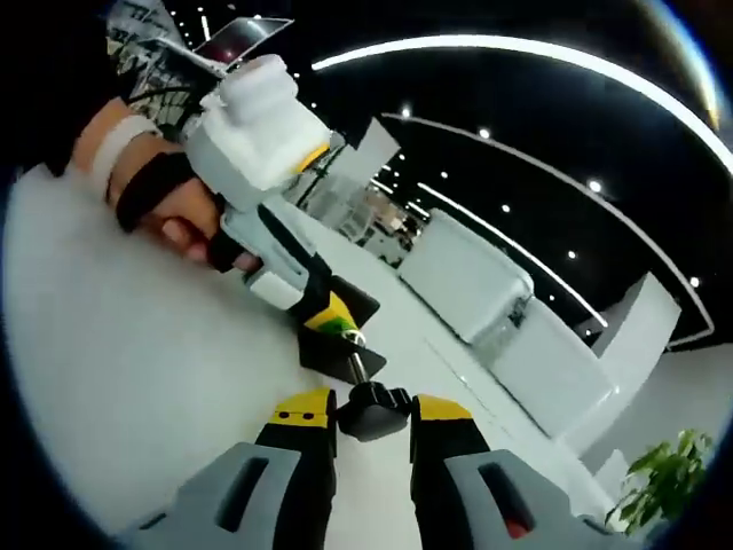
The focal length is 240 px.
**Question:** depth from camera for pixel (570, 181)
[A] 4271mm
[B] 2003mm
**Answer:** [B] 2003mm

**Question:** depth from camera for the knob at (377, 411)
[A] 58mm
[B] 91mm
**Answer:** [B] 91mm

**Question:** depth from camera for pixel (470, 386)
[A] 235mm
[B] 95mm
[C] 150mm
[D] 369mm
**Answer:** [D] 369mm

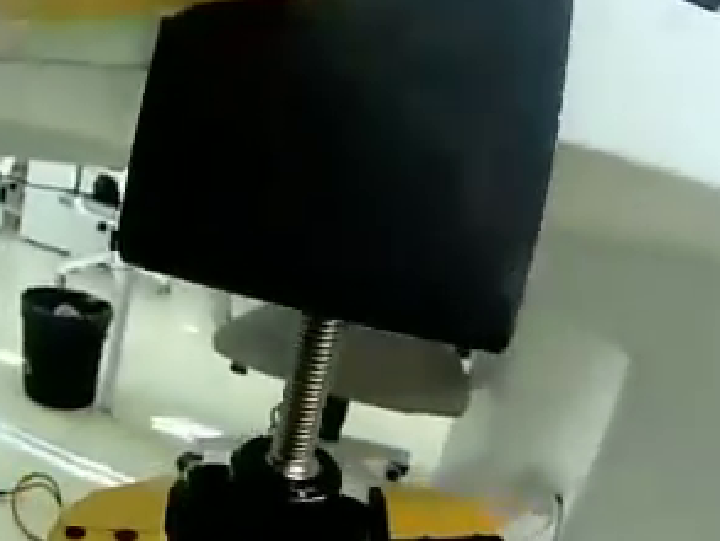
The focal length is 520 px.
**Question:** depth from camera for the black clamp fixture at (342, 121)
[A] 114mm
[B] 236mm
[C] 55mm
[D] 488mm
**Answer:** [C] 55mm

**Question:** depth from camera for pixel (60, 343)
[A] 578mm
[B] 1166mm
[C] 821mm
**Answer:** [B] 1166mm

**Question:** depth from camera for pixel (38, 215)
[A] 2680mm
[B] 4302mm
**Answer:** [A] 2680mm

